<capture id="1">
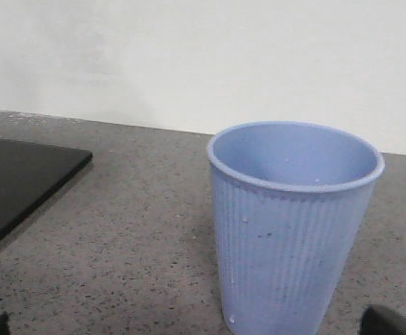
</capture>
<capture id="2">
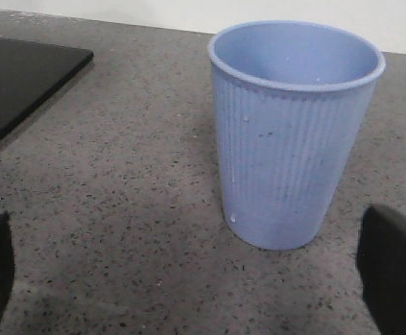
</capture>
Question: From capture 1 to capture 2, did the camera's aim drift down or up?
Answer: down

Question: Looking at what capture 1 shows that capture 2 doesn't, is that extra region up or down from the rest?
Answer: up

